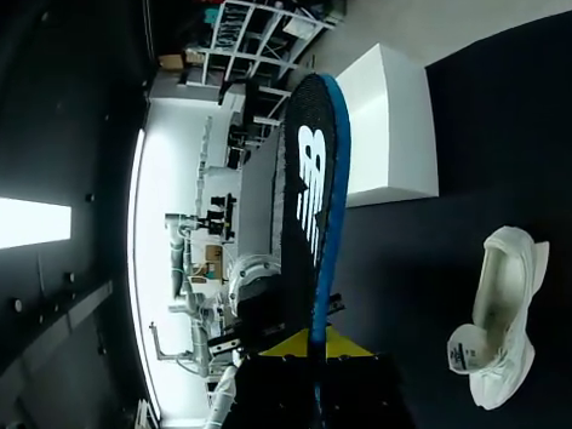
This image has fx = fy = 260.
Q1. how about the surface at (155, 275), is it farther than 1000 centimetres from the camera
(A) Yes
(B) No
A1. (B)

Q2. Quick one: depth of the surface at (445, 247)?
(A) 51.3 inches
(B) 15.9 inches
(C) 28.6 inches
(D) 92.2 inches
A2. (B)

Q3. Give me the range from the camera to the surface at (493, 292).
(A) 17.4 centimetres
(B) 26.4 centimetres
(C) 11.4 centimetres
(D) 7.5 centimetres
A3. (B)

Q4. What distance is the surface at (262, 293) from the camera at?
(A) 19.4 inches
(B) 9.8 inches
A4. (B)

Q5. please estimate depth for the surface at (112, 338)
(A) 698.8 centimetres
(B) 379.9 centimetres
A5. (B)

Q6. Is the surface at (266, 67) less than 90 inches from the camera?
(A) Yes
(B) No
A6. (B)

